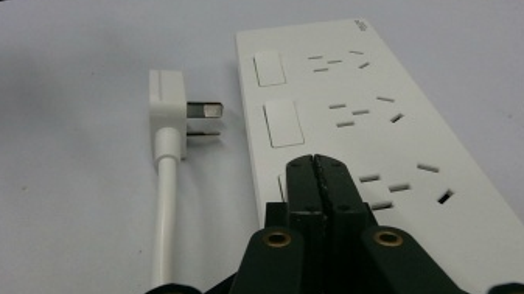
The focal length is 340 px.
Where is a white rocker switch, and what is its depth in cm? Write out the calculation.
Pixel: (282, 120)
Opposite edges: (268, 126), (297, 120)
Size in pixels = sqrt((297 - 268)**2 + (126 - 120)**2) = 30 px
Physical size ~ 1.3 cm
Depth = focal length * physical size / size in pixels = 340 * 1.3 / 30 = 14.7 cm
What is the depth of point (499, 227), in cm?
10.8
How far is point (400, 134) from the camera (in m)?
0.140
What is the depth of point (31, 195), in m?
0.157
